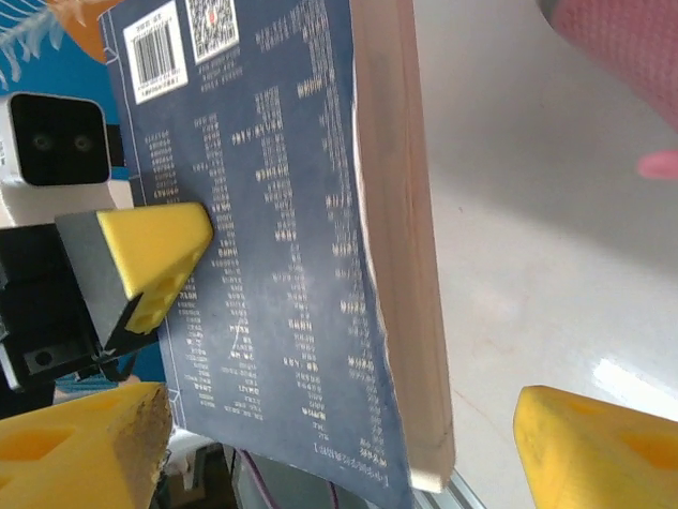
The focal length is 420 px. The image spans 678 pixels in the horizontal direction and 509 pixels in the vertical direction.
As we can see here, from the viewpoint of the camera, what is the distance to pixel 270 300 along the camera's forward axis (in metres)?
0.143

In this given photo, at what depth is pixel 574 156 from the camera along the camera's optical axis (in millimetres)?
230

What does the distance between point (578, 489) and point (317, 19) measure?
0.396 ft

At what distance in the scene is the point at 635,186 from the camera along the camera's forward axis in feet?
0.661

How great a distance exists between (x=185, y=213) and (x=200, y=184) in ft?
0.040

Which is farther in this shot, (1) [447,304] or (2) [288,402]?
(1) [447,304]

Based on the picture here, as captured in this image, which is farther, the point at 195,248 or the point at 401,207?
the point at 195,248

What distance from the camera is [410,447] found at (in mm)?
132

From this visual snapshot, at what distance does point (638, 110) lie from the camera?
0.659 feet

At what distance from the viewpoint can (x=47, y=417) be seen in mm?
73

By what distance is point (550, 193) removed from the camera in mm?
243

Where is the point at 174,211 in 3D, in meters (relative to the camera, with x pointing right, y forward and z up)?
(-0.061, 0.155, 0.016)

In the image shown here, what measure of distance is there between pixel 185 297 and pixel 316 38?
0.367 feet

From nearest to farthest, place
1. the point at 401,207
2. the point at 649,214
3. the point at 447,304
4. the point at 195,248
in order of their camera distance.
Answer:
the point at 401,207
the point at 195,248
the point at 649,214
the point at 447,304

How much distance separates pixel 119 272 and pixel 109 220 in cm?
2.0

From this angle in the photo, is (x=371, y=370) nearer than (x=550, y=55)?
Yes

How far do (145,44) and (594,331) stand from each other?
0.247 meters

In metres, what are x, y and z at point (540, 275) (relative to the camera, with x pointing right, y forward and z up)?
(0.119, 0.248, -0.013)

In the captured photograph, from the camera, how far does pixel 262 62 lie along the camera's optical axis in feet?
0.418

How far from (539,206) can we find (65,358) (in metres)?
0.257

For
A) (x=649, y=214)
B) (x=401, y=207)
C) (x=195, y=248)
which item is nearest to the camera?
(x=401, y=207)

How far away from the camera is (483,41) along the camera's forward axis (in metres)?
0.288

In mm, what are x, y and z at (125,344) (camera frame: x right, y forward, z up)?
(-90, 177, -38)
